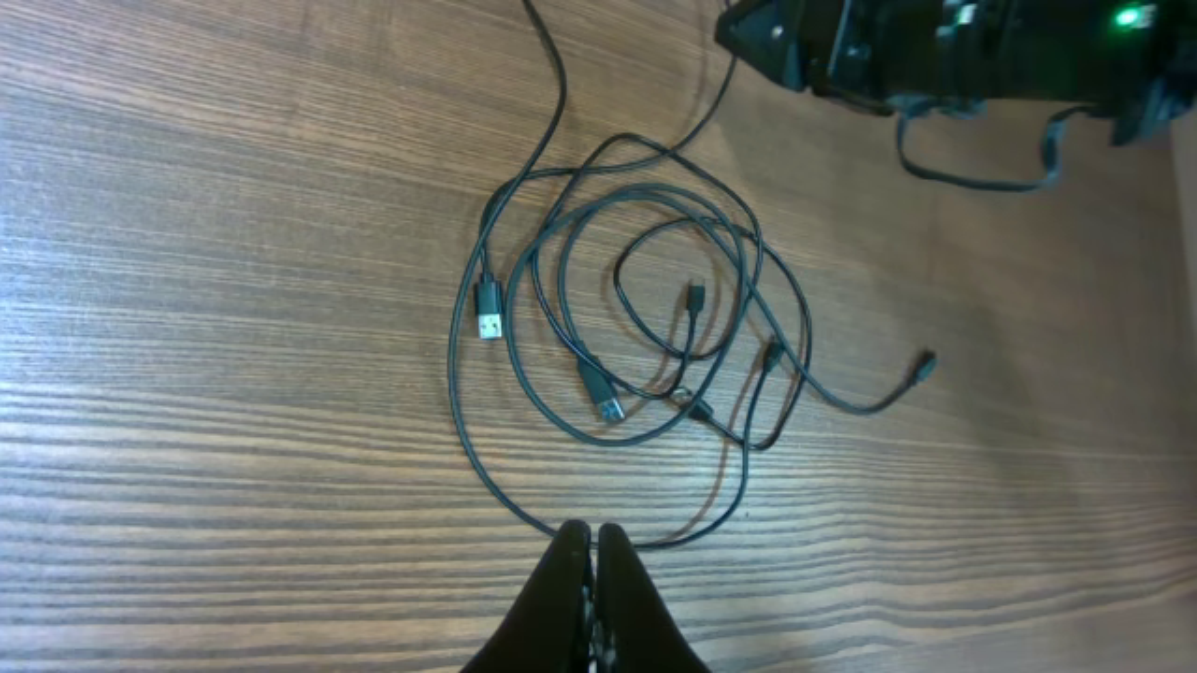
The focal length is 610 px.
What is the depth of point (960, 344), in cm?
50.5
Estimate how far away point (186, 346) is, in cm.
26.1
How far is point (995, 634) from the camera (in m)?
0.480
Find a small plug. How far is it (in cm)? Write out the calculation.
Pixel: (489, 290)
Edge pixels: (489, 275), (489, 339)
Apparent size = 339 - 275 = 64 px
Real size ≈ 3.4 cm
Distance = focal length × real size / apparent size = 610 × 3.4 / 64 = 32.4 cm
